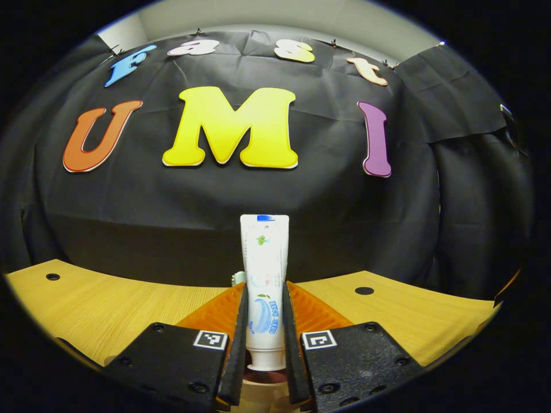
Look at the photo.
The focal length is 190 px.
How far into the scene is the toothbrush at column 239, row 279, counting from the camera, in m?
0.146 m
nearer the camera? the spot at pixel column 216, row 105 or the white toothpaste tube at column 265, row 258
The white toothpaste tube at column 265, row 258
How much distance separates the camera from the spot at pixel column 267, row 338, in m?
0.095 m
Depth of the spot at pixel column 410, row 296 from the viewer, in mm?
289 mm
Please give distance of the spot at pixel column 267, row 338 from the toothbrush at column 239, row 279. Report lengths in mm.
65 mm
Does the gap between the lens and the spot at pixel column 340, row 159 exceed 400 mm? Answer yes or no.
Yes
